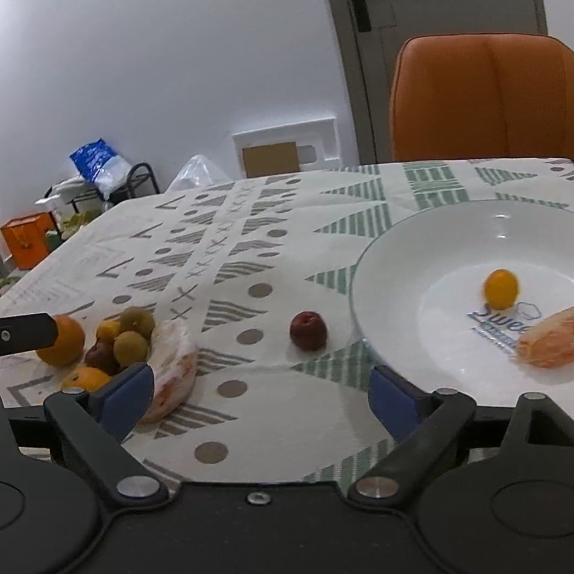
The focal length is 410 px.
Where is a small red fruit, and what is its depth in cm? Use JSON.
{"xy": [308, 329], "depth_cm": 25.0}
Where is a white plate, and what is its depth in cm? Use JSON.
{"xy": [400, 261], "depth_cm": 26.8}
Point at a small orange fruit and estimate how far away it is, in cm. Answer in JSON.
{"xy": [501, 287], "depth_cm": 22.3}
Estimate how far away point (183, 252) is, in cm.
41.5
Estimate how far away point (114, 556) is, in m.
0.041
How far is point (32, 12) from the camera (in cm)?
158.7
